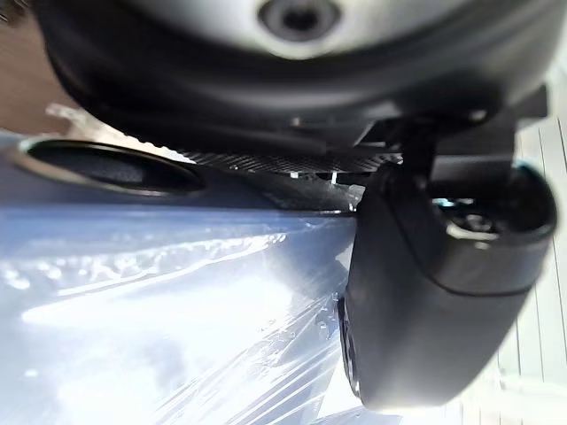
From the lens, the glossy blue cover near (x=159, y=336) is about 6.8 cm away.
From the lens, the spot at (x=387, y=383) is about 7.0 cm away.
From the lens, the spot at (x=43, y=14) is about 4.2 cm away.
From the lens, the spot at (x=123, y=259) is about 6.1 cm away.
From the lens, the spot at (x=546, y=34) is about 3.9 cm away.
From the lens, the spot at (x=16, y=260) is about 5.0 cm away.
